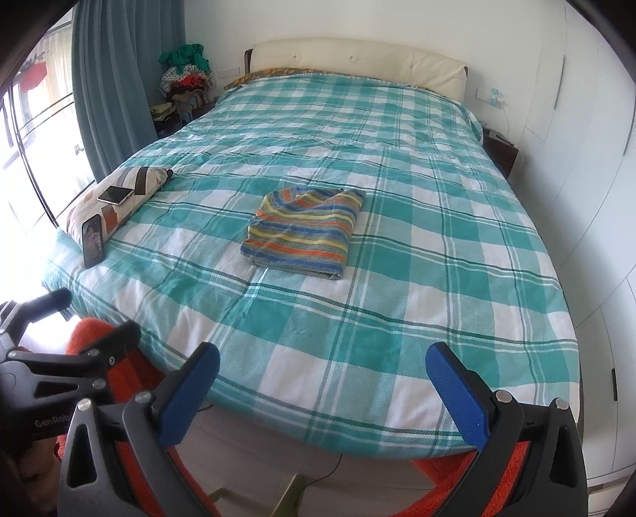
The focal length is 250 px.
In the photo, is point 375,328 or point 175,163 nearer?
point 375,328

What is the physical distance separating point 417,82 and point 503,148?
29.94 inches

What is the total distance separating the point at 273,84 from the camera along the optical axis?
4.356 feet

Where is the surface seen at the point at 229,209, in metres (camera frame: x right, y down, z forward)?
(-0.223, -0.155, 0.551)

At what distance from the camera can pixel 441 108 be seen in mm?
1149

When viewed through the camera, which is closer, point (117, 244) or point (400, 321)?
point (400, 321)

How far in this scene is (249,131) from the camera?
0.981m

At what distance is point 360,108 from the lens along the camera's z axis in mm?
1180

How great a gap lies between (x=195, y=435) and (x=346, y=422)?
65.9 cm

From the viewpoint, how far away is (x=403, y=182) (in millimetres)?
630

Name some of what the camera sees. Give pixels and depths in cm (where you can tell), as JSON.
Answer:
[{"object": "blue-grey curtain", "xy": [111, 80]}, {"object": "dark nightstand", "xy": [499, 147], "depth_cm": 122.0}, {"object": "bright window", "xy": [27, 131]}]

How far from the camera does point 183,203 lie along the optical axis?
572 mm

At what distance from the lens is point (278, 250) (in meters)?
0.440

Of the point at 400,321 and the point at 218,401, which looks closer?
the point at 218,401

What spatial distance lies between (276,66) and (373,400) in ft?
6.828

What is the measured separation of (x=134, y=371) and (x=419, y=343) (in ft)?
1.559

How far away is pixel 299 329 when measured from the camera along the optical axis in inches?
13.85

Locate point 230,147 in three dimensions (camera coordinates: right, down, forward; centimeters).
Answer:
(-36.2, -50.0, 83.3)
